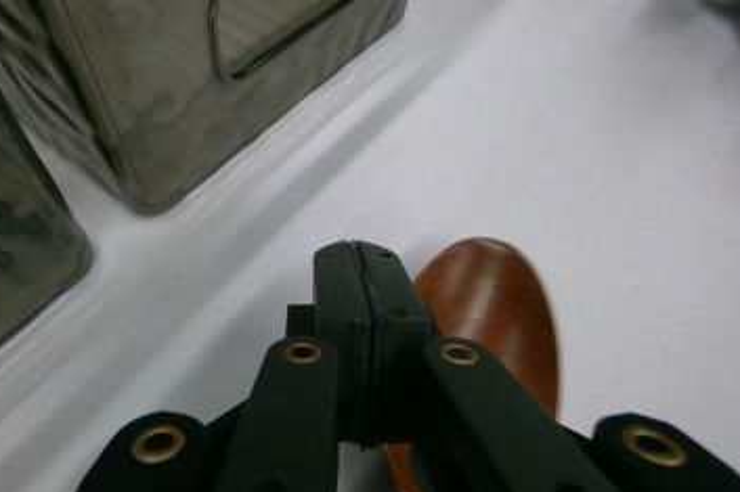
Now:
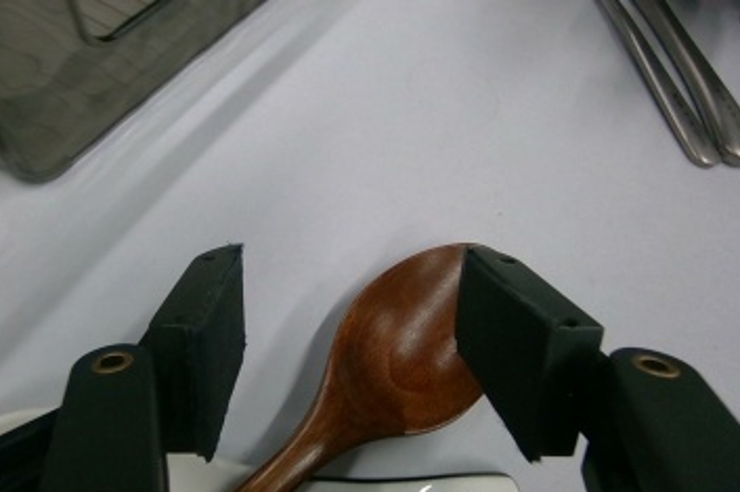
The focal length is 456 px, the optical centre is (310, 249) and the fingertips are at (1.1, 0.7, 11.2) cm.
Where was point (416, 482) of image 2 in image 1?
out of view
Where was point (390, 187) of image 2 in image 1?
[515, 246]
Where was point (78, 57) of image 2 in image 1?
[207, 94]
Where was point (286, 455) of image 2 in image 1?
out of view
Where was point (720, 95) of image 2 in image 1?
out of view
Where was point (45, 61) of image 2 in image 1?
[177, 99]
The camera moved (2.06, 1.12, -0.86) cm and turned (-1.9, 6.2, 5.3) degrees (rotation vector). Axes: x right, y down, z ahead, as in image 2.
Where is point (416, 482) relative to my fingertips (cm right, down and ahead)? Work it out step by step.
Match in image 1: out of view, so can't triangulate
Depth ≈ 10.5 cm
Right of the camera = (x - centre x) × depth / focal length = (416 - 310) × 10.5 / 456 = 2.4 cm
Down from the camera = (y - centre y) × depth / focal length = (482 - 249) × 10.5 / 456 = 5.4 cm
Offset = (right, down, depth) - fingertips = (2.4, 5.4, 10.5) - (1.1, 0.7, 11.2) = (1.3, 4.7, -0.7) cm
Between the fingers? no
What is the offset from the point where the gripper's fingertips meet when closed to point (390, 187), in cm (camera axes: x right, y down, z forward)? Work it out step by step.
Match in image 1: (515, 246)
Lens distortion: small
Without the rotation = (515, 246) rotated by (1.9, -6.2, -5.3) degrees = (457, 215)
Parallax in x = 457 - 390 = 67 px
Pixels from centre = 457 - 310 = 147 px
Depth = (focal length × move right - pixels from centre × move ahead) / parallax = (456 × 2.06 - 147 × (-0.86)) / 67 = (939.36 - (-126.42)) / 67 = 1065.78 / 67 = 15.9 cm
Right of the camera = (x - centre x) × depth / focal length = (390 - 310) × 15.9 / 456 = 2.8 cm
Down from the camera = (y - centre y) × depth / focal length = (187 - 249) × 15.9 / 456 = -2.2 cm
Offset = (right, down, depth) - fingertips = (2.8, -2.2, 15.9) - (1.1, 0.7, 11.2) = (1.7, -2.9, 4.7) cm
Between the fingers? no
